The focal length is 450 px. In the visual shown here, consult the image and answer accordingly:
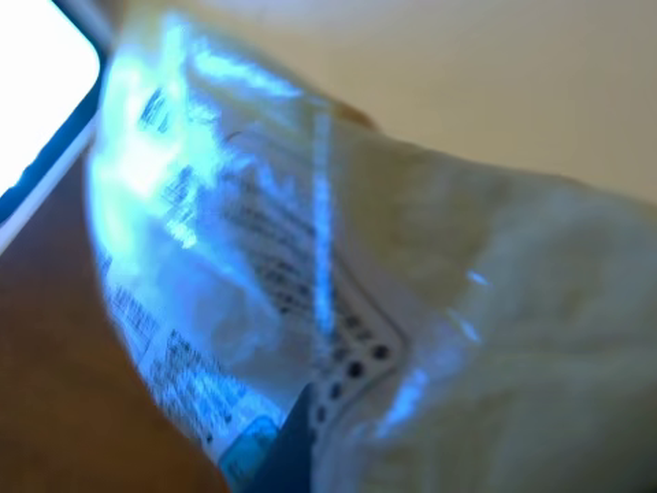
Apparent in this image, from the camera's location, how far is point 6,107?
14.7 centimetres

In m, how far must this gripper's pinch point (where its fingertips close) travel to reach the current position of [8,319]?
0.21

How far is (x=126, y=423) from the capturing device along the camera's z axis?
0.990ft

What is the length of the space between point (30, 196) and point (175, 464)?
26.8 cm

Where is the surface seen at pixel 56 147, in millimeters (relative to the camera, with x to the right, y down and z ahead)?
(-99, -36, 163)

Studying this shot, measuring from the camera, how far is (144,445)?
31.9cm

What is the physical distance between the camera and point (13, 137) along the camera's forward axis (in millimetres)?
151

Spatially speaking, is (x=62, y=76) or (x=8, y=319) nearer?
(x=62, y=76)

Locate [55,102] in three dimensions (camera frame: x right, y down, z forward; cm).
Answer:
(-9.7, -5.1, 15.9)

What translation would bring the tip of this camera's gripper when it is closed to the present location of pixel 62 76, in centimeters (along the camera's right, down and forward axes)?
(-9.6, -9.5, 6.3)

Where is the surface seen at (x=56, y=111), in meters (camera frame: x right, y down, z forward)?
(-0.097, -0.048, 0.160)

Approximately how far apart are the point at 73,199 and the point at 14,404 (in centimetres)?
11.4

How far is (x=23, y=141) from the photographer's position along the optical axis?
0.507ft

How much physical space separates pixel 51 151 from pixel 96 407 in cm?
18.4

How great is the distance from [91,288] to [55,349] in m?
0.04

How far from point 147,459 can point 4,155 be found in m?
0.25

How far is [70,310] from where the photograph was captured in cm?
26.0

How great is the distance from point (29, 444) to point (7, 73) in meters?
0.20

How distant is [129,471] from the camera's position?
30.6 cm

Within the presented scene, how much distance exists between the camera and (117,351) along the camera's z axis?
293 mm

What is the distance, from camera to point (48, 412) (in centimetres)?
24.9
